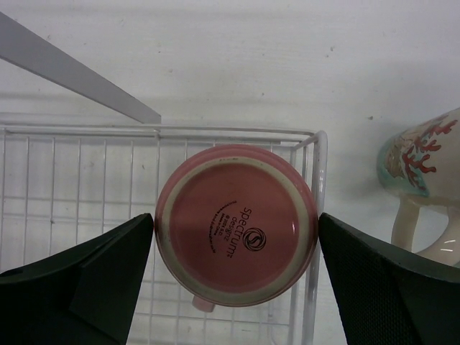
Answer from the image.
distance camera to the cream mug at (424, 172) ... 201 millimetres
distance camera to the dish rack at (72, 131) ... 313 millimetres
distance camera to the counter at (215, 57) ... 300 millimetres
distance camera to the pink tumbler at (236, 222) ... 144 millimetres
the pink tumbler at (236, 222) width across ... 84 millimetres
